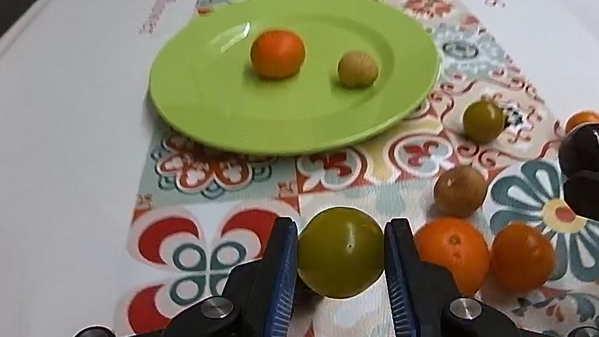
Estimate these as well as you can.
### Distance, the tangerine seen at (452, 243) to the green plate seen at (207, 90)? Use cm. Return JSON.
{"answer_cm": 20.8}

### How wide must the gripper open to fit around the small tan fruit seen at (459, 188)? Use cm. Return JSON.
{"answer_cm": 2.7}

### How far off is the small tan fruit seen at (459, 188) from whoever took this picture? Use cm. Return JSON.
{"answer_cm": 20.7}

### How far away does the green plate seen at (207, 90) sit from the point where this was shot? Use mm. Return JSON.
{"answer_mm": 297}

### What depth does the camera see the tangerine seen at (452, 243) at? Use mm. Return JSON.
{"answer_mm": 171}

